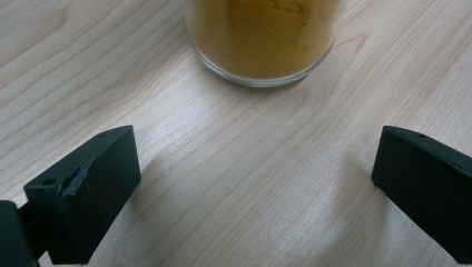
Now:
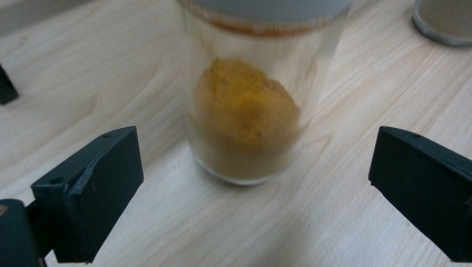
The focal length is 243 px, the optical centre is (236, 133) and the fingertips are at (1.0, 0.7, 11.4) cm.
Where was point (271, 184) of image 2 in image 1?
[297, 90]
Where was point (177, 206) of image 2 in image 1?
[183, 122]
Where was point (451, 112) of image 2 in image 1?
out of view
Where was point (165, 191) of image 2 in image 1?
[165, 107]
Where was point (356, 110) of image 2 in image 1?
[394, 7]
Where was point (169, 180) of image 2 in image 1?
[170, 94]
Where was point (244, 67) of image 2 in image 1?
out of view
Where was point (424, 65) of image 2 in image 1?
out of view
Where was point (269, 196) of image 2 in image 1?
[297, 103]
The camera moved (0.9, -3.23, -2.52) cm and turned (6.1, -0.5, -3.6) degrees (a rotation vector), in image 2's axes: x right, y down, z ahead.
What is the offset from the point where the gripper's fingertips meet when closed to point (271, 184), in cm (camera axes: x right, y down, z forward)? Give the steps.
Match in image 1: (297, 90)
Lens distortion: small
Corrected for the turn = (297, 90) rotated by (-6.1, 0.5, 3.6) degrees = (300, 120)
Disparity in y = 120 - 184 = -64 px
Pixels from centre = 120 - 133 = -13 px
Depth = (focal length * move down - pixels from centre * move ahead) / disparity = (243 * (-3.23) - (-13) * (-2.52)) / (-64) = (-784.89 - 32.76) / (-64) = -817.65 / (-64) = 12.8 cm
Right of the camera = (x - centre x) * depth / focal length = (271 - 236) * 12.8 / 243 = 1.8 cm
Down from the camera = (y - centre y) * depth / focal length = (184 - 133) * 12.8 / 243 = 2.7 cm
Offset = (right, down, depth) - fingertips = (1.8, 2.7, 12.8) - (1.0, 0.7, 11.4) = (0.8, 2.0, 1.4) cm
Between the fingers? no
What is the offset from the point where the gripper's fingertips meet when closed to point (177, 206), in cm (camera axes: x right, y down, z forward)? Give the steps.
Match in image 1: (183, 122)
Lens distortion: small
Corrected for the turn = (183, 122) rotated by (-6.1, 0.5, 3.6) degrees = (185, 145)
Disparity in y = 145 - 206 = -61 px
Pixels from centre = 145 - 133 = 12 px
Depth = (focal length * move down - pixels from centre * move ahead) / disparity = (243 * (-3.23) - 12 * (-2.52)) / (-61) = (-784.89 - (-30.24)) / (-61) = -754.65 / (-61) = 12.4 cm
Right of the camera = (x - centre x) * depth / focal length = (177 - 236) * 12.4 / 243 = -3.0 cm
Down from the camera = (y - centre y) * depth / focal length = (206 - 133) * 12.4 / 243 = 3.7 cm
Offset = (right, down, depth) - fingertips = (-3.0, 3.7, 12.4) - (1.0, 0.7, 11.4) = (-4.0, 3.0, 1.0) cm
Between the fingers? no
